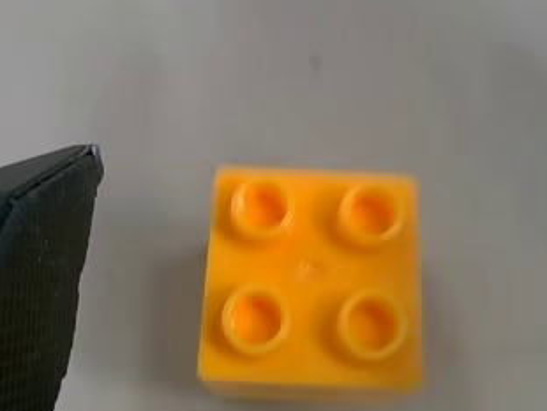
[request] depth from camera for the yellow-orange cube at x=314, y=279
No need to be exact.
[reply] Approximately 110 millimeters.
[request] depth from camera for pixel x=69, y=288
No need to be exact.
[reply] Approximately 92 millimeters.
[request] depth from camera for pixel x=246, y=127
No need to be exact.
[reply] Approximately 147 millimeters.
[request] depth from camera for pixel x=359, y=240
No need to be exact.
[reply] Approximately 110 millimeters.
[request] depth from camera for pixel x=339, y=113
No need to be exact.
[reply] Approximately 149 millimeters.
